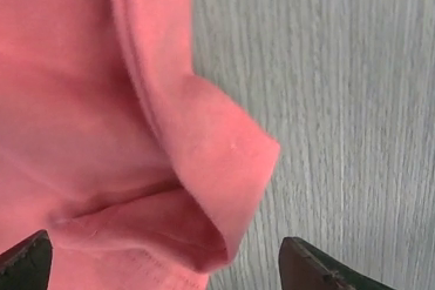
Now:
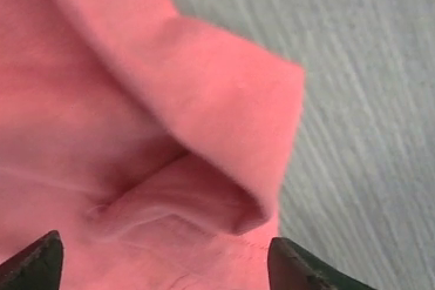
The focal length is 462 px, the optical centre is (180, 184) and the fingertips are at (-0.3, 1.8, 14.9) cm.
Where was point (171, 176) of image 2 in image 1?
[147, 206]
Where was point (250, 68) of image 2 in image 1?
[243, 134]
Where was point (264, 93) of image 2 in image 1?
[248, 157]
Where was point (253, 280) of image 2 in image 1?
out of view
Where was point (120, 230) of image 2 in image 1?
[78, 238]
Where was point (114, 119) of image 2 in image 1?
[121, 142]
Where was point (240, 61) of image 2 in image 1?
[237, 127]
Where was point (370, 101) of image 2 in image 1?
[312, 187]
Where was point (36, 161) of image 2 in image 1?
[33, 155]
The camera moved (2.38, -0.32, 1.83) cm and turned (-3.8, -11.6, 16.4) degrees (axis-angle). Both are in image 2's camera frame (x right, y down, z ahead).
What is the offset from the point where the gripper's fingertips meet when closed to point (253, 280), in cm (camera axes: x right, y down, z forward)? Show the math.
In image 1: out of view, so can't triangulate
Depth by eye ≈ 18.9 cm
Right of the camera = (x - centre x) × depth / focal length = (253 - 180) × 18.9 / 462 = 3.0 cm
Down from the camera = (y - centre y) × depth / focal length = (280 - 184) × 18.9 / 462 = 3.9 cm
From the fingertips = (right, down, depth) - fingertips = (3.0, 3.9, 18.9) - (-0.3, 1.8, 14.9) = (3.3, 2.1, 4.0) cm
Between the fingers? no
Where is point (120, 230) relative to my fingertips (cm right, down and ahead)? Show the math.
In image 1: (78, 238)
Lens distortion: small
Corrected for the turn = (78, 238) rotated by (3.8, 11.6, -16.4) degrees = (187, 219)
Shift in x = 187 - 120 = 67 px
Pixels from centre = 187 - 180 = 7 px
Depth = (focal length × move right - pixels from centre × move ahead) / shift = (462 × 2.38 - 7 × 1.83) / 67 = (1099.56 - 12.81) / 67 = 1086.75 / 67 = 16.2 cm
Right of the camera = (x - centre x) × depth / focal length = (120 - 180) × 16.2 / 462 = -2.1 cm
Down from the camera = (y - centre y) × depth / focal length = (230 - 184) × 16.2 / 462 = 1.6 cm
From the fingertips = (right, down, depth) - fingertips = (-2.1, 1.6, 16.2) - (-0.3, 1.8, 14.9) = (-1.8, -0.2, 1.3) cm
Between the fingers? maybe
